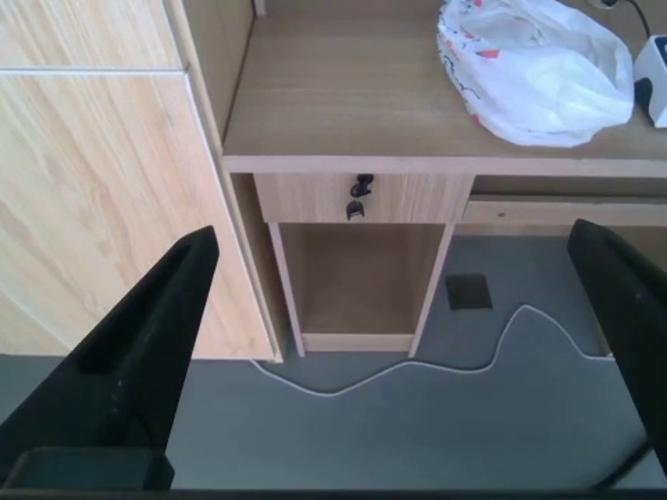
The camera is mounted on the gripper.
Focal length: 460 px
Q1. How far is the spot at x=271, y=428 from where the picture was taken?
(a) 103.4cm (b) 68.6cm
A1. a

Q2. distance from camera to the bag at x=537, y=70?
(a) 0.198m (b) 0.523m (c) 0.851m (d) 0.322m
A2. b

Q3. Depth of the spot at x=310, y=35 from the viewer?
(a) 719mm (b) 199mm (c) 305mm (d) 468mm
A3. a

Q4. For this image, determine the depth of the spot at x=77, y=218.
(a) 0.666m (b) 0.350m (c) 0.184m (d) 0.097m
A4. a

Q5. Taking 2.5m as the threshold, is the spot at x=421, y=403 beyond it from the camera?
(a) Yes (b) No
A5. b

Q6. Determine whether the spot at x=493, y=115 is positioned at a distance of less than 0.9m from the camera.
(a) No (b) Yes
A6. b

